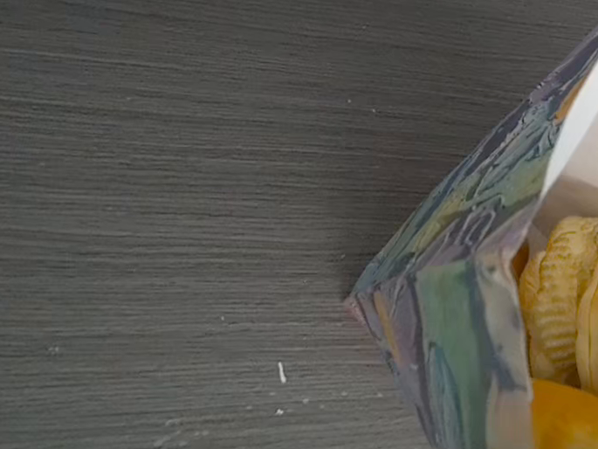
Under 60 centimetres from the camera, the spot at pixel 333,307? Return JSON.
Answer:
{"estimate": true}
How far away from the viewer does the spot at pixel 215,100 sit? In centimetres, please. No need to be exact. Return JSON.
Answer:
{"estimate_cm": 35}
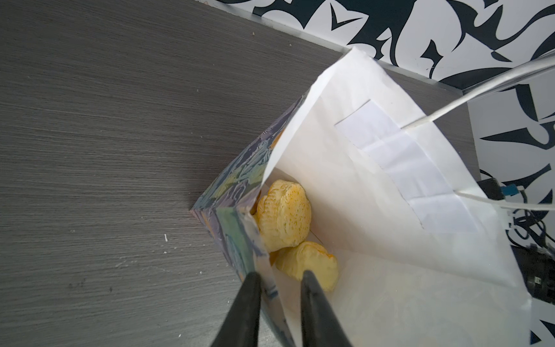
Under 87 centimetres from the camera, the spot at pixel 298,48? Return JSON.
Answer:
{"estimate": true}
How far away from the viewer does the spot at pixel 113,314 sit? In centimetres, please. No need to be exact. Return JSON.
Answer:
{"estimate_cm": 26}
